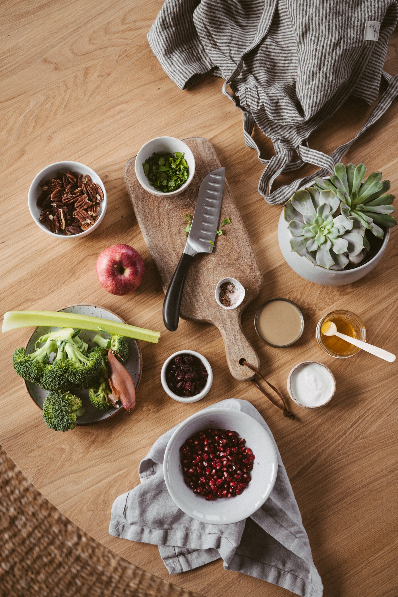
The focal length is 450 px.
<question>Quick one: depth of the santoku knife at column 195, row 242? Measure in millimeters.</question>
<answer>776 millimeters</answer>
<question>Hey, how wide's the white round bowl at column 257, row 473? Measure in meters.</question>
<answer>0.171 meters</answer>
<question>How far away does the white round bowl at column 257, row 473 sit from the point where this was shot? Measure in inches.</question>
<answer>26.4 inches</answer>
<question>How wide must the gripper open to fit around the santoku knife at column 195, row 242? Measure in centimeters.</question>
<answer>4.8 centimeters</answer>
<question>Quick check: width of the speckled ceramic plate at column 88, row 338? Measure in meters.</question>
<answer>0.199 meters</answer>
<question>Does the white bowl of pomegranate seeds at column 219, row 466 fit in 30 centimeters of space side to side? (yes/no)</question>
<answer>yes</answer>
